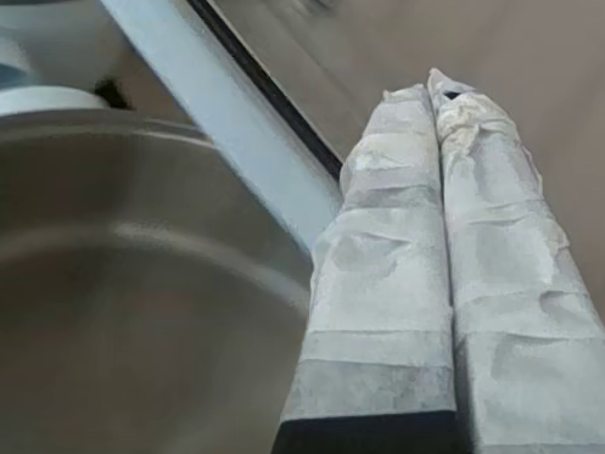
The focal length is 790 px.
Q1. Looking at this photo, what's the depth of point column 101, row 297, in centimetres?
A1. 44.1 cm.

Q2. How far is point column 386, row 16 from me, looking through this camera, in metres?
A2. 0.539 m.

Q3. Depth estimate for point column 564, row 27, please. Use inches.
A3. 16.8 in.

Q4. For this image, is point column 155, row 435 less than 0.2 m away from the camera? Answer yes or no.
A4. No.

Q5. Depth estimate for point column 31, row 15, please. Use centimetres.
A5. 48.5 cm.

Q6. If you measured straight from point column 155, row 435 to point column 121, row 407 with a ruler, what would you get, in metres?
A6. 0.022 m.

